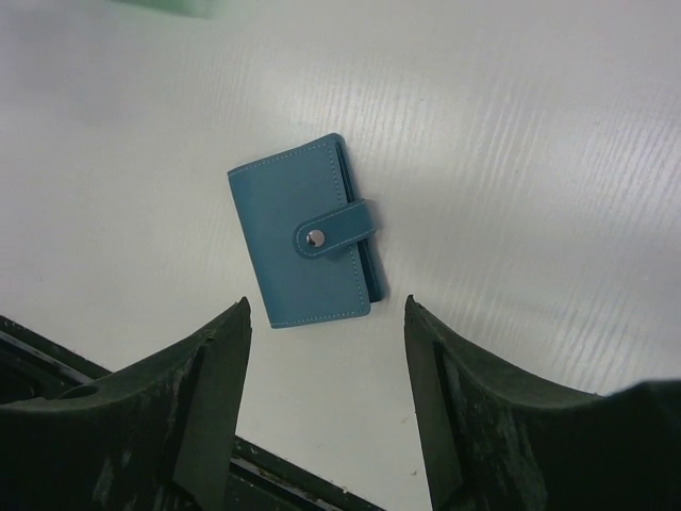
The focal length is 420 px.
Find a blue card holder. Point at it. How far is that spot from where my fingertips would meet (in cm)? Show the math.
Where the fingertips would meet: at (326, 313), depth ≈ 14.9 cm
Blue card holder: at (305, 224), depth ≈ 24.1 cm
Ahead = object depth − fingertip depth = 24.1 − 14.9 = 9.2 cm
Right of the fingertips ≈ -1.6 cm
Down from the fingertips ≈ -3.9 cm
Straight-line distance = √(ahead² + right² + down²) = √(9.2² + (-1.6)² + (-3.9)²) = 10.1 cm
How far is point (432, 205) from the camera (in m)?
0.237
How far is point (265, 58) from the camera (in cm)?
26.0
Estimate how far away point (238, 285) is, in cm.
29.1
